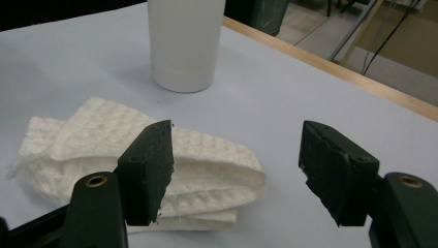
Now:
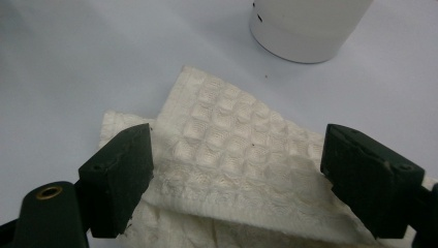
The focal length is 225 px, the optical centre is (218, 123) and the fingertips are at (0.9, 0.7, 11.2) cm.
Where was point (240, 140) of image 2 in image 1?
[121, 130]
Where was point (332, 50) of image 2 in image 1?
[205, 82]
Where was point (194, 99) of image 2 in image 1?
[95, 112]
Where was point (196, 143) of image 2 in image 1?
[92, 131]
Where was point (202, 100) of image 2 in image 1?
[100, 112]
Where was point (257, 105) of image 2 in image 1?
[139, 115]
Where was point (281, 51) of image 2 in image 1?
[170, 86]
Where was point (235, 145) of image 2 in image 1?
[117, 132]
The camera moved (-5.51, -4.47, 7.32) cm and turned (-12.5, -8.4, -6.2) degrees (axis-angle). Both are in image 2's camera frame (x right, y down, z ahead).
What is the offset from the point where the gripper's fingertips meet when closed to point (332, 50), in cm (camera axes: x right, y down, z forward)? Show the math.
In image 1: (205, 82)
Lens distortion: small
Without the rotation = (205, 82) rotated by (12.5, 8.4, 6.2) degrees = (246, 29)
Disparity in x = 246 - 332 = -86 px
Pixels from centre = 246 - 218 = 28 px
Depth = (focal length × move right - pixels from centre × move ahead) / disparity = (225 × (-5.51) - 28 × 7.32) / (-86) = (-1239.75 - 204.96) / (-86) = -1444.71 / (-86) = 16.8 cm
Right of the camera = (x - centre x) × depth / focal length = (332 - 218) × 16.8 / 225 = 8.5 cm
Down from the camera = (y - centre y) × depth / focal length = (50 - 123) × 16.8 / 225 = -5.5 cm
From the fingertips = (right, down, depth) - fingertips = (8.5, -5.5, 16.8) - (0.9, 0.7, 11.2) = (7.6, -6.2, 5.6) cm
Between the fingers? no
